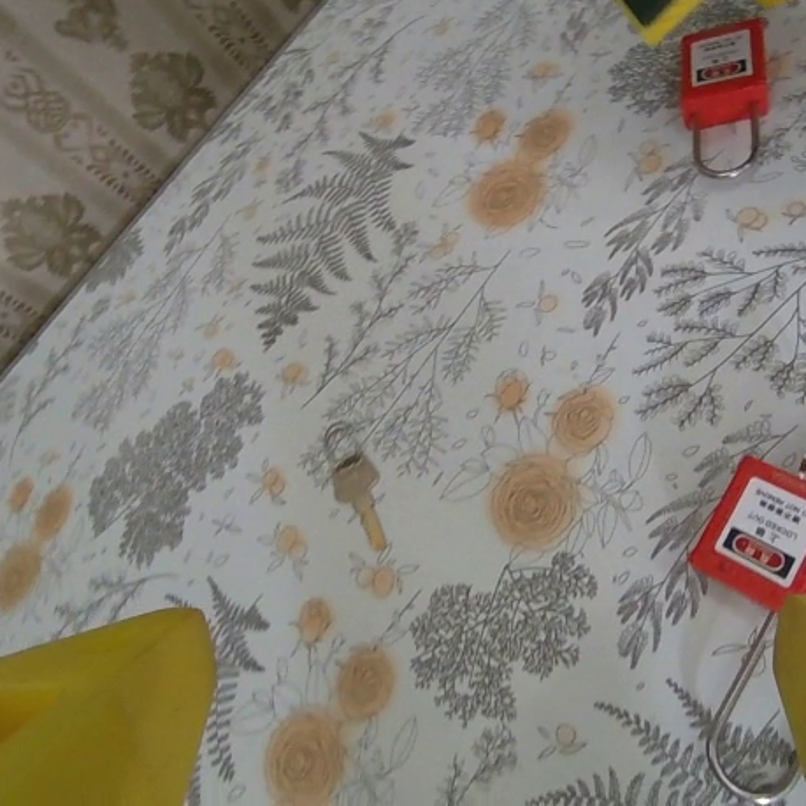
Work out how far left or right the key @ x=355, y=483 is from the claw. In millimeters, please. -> 61 mm to the left
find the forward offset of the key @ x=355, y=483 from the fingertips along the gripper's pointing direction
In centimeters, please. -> 21.0 cm
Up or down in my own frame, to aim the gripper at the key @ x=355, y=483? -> down
